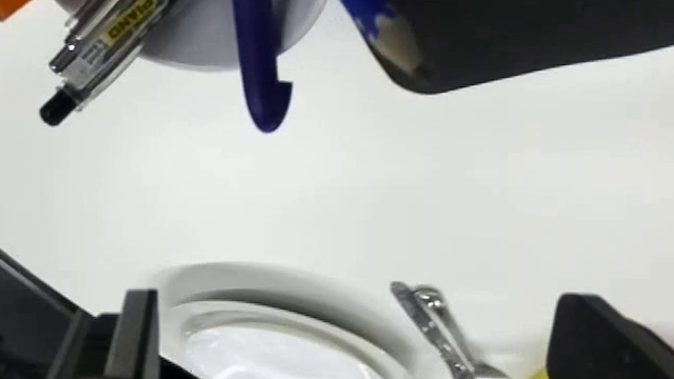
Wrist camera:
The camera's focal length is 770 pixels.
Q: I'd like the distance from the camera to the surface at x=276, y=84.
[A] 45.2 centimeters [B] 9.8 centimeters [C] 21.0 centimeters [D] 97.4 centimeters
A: C
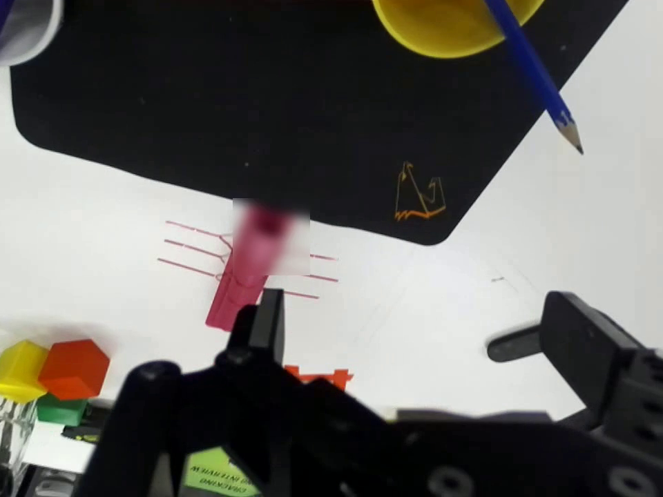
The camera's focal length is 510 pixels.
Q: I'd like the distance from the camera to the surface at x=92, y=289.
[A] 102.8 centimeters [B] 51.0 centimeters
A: B
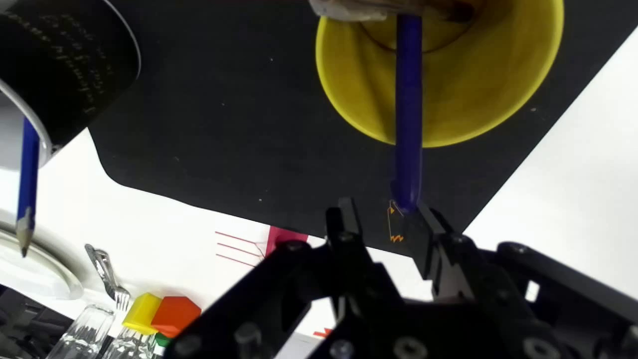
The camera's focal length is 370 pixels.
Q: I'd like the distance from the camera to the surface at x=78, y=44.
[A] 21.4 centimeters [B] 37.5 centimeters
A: A
